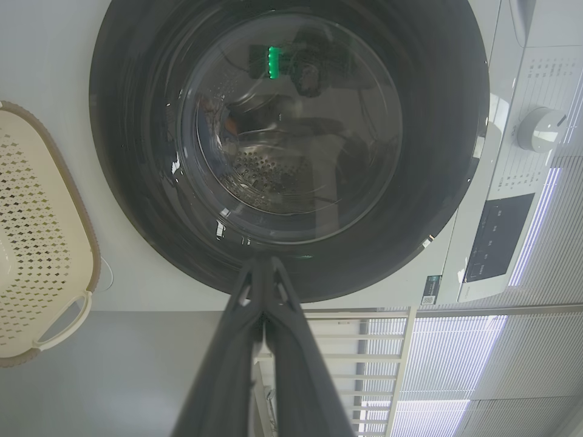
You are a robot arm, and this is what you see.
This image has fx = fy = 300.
How far does the spot at pixel (x=362, y=230) lie from the point of view of this shot (cm)? A rough figure will do. Say it as you would aloud.
Forty-five centimetres.
what depth is the spot at pixel (x=6, y=118) at
(Unit: cm) A rough figure will do. Say it as you would aloud.
Thirty-five centimetres.
how far apart the spot at pixel (x=2, y=30) and the spot at pixel (x=565, y=74)
(Unit: cm) A rough figure will do. Say it as you would aloud.
Seventy-one centimetres.
